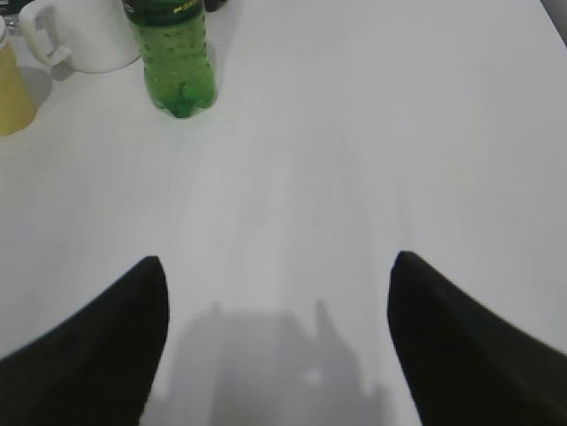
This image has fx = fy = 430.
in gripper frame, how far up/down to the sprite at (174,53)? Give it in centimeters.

3.9 up

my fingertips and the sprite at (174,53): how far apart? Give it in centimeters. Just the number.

22.8

